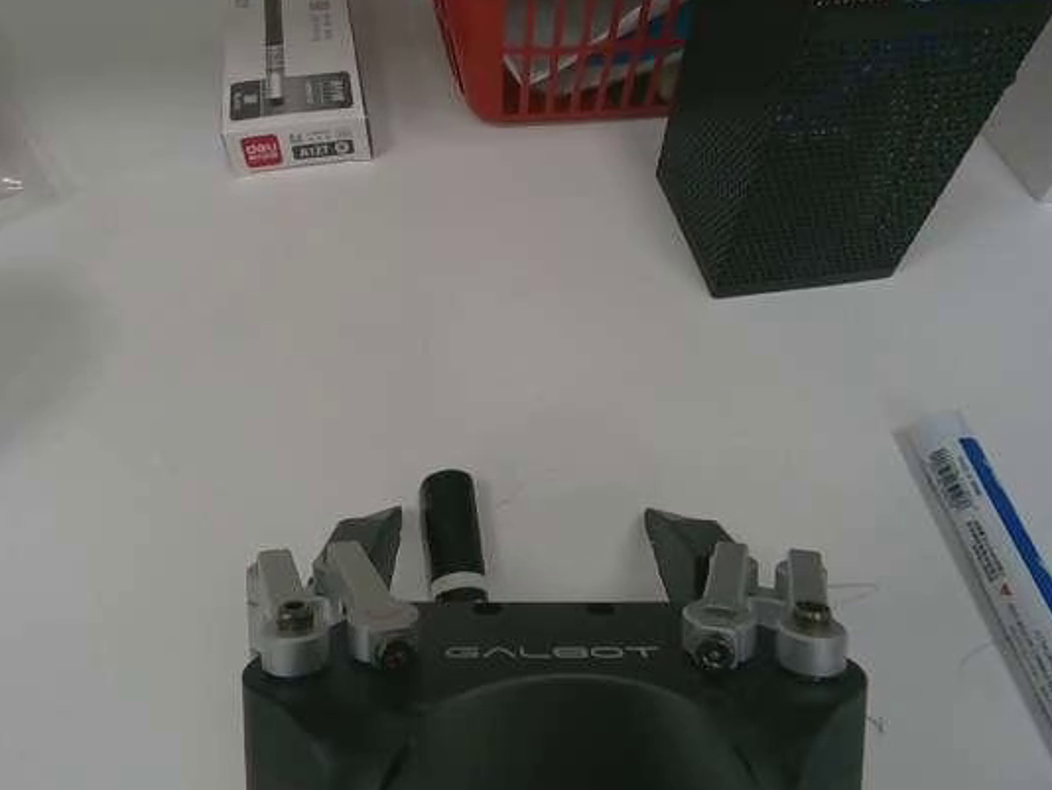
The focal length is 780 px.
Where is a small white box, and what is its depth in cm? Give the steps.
Pixel: (292, 109)
Edge pixels: (224, 69), (353, 52)
Size in the image = √((353 - 224)² + (69 - 52)²) = 130 px
Real size ≈ 5.3 cm
Depth = focal length · real size / size in the image = 780 · 5.3 / 130 = 31.8 cm
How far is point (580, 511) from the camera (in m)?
0.22
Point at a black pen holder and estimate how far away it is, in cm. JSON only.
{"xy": [832, 109], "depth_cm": 22.1}
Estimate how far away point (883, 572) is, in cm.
21.2
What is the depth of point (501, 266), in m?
0.28
